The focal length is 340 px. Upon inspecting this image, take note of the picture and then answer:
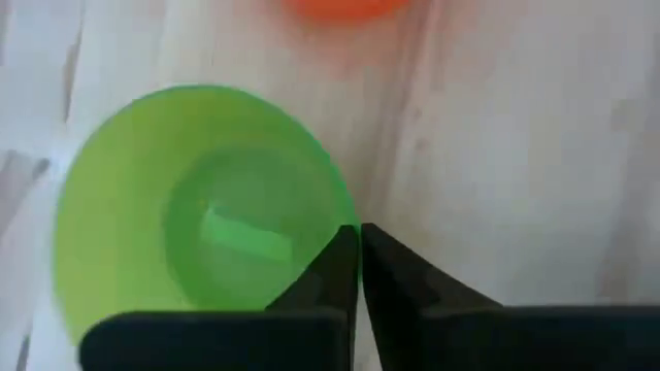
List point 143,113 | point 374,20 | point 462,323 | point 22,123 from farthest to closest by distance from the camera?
point 22,123 > point 374,20 > point 143,113 > point 462,323

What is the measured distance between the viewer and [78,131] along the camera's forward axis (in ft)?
0.560

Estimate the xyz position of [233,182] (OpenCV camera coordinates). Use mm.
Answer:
(-41, -1, 142)

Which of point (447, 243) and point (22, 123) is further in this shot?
point (22, 123)

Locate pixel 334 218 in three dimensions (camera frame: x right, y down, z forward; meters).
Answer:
(0.002, 0.014, 0.140)

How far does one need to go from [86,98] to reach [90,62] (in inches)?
0.74

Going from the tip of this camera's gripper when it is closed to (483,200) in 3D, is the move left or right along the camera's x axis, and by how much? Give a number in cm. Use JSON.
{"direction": "right", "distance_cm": 5.7}

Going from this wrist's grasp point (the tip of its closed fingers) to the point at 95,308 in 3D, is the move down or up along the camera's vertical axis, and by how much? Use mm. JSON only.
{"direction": "down", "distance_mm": 30}

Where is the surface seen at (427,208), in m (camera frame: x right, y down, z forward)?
(0.044, 0.011, 0.149)

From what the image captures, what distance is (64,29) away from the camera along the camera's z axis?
0.171 metres

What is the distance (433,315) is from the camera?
55 millimetres

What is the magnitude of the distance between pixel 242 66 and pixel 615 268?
0.188 metres

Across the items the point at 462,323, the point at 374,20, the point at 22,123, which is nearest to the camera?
the point at 462,323

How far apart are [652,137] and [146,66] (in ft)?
0.758

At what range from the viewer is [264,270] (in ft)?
0.468

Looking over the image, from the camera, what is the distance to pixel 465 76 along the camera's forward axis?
5.75 inches

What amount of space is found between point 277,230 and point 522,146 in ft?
0.366

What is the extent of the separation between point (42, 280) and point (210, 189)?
0.381 ft

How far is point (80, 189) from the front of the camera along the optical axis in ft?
0.423

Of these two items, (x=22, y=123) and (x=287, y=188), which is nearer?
(x=287, y=188)

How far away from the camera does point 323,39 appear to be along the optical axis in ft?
0.505

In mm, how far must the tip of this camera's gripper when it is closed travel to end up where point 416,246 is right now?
50

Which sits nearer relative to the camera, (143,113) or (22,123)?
(143,113)

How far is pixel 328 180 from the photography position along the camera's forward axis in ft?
0.453

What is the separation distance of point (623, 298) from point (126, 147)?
215 millimetres

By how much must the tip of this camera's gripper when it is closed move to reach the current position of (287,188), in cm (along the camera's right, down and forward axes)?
(-2.8, -1.7, 3.1)

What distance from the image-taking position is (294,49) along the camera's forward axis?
156 mm
